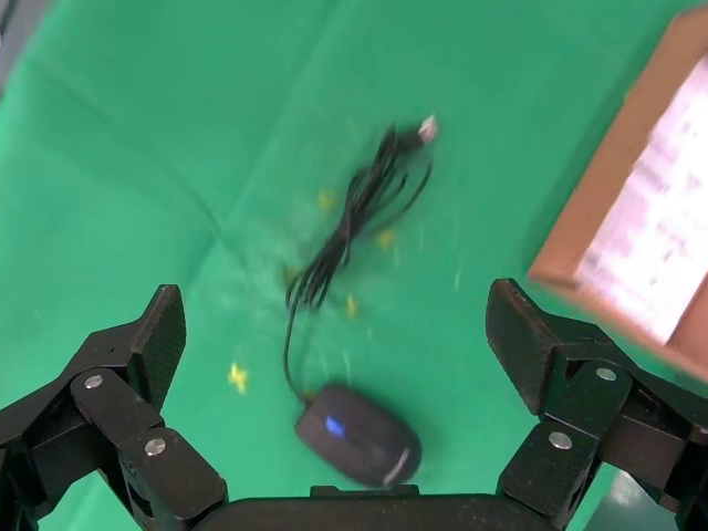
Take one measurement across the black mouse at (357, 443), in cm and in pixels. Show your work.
Actual size ≈ 5.6 cm
Opposite edges: (341, 470), (381, 407)
Size in the image = √((381 − 341)² + (470 − 407)²) = 75 px
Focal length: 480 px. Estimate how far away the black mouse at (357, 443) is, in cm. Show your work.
Depth = focal length × actual size / size in the image = 480 × 5.6 / 75 = 35.8 cm
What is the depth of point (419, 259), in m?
0.363
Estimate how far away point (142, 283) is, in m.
0.319
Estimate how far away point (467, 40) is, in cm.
33.9
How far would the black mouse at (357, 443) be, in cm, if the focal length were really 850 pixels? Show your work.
Depth = focal length × actual size / size in the image = 850 × 5.6 / 75 = 63.5 cm
